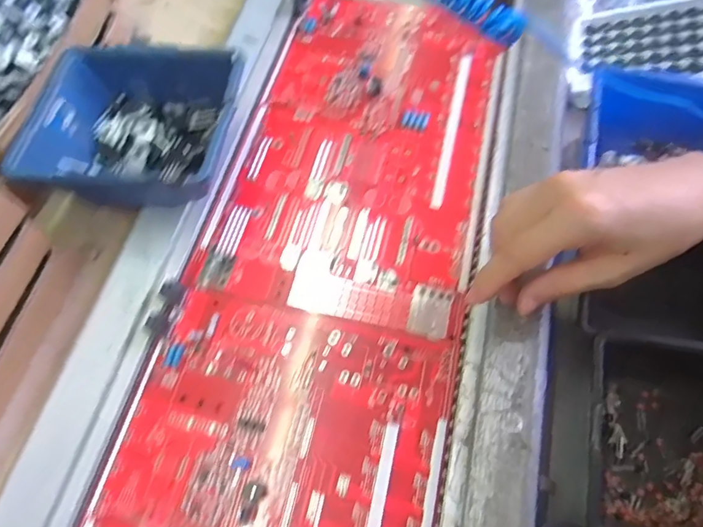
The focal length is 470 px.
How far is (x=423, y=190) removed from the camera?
359 mm

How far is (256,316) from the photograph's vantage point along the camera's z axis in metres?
0.325

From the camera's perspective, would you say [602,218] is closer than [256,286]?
Yes

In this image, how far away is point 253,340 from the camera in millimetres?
317

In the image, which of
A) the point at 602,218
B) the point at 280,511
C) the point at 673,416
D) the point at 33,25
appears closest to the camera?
the point at 602,218

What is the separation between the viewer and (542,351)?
292mm

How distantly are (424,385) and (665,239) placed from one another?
6.17 inches

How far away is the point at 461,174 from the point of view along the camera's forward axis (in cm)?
36.3

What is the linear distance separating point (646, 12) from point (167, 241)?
46.1 cm

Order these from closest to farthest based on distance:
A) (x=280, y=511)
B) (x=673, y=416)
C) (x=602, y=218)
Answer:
(x=602, y=218), (x=280, y=511), (x=673, y=416)

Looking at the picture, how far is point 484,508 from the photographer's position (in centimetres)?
25.5

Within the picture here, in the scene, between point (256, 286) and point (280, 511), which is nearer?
point (280, 511)

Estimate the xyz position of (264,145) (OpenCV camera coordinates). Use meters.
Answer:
(-0.071, -0.097, 0.385)

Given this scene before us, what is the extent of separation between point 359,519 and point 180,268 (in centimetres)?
19.8

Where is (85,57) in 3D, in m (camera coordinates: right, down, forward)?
(-0.197, -0.153, 0.352)

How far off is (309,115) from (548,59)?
8.06 inches

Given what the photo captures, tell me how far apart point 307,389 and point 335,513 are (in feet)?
0.237

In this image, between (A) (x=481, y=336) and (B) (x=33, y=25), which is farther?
(B) (x=33, y=25)

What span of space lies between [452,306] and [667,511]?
7.16 inches

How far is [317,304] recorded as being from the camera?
0.325 m

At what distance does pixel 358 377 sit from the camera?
303mm

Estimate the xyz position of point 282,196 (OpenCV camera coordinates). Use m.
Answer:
(-0.053, -0.051, 0.363)

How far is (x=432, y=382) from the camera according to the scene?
11.75 inches
